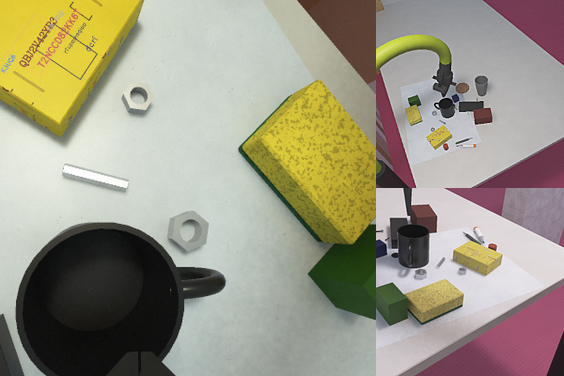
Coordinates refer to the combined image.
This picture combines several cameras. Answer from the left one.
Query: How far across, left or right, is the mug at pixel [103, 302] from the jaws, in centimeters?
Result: 2.4 centimeters to the left.
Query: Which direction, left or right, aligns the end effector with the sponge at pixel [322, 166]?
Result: Right.
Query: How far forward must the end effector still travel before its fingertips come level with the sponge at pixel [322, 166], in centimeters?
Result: Roughly 12.4 centimeters.
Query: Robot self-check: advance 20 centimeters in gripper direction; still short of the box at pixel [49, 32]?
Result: No.
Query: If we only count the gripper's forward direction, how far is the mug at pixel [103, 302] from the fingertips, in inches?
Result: Roughly 4.6 inches.
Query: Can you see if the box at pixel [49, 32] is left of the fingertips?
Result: Yes.
